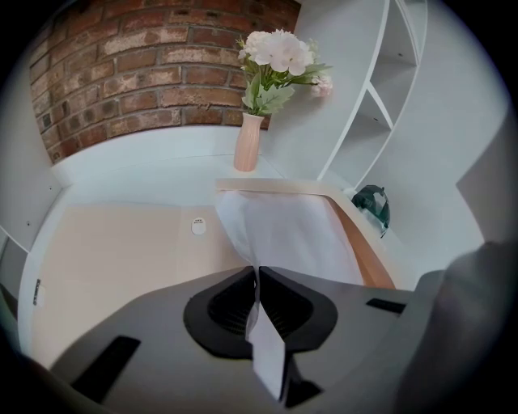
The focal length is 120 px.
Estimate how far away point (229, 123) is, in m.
0.35
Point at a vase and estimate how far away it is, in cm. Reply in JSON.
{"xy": [248, 141], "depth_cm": 24.9}
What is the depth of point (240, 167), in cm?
29.1
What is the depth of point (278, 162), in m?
0.32
